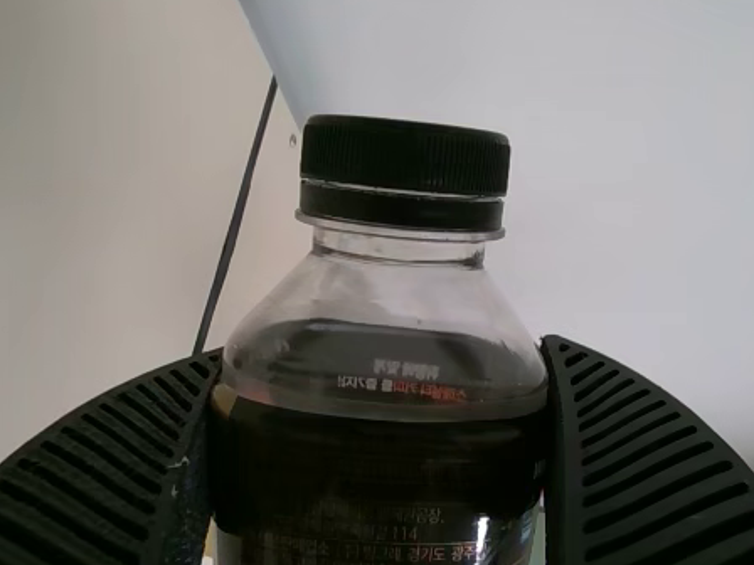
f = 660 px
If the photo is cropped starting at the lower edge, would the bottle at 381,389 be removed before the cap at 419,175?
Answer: yes
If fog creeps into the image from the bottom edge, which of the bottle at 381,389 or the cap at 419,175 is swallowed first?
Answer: the bottle
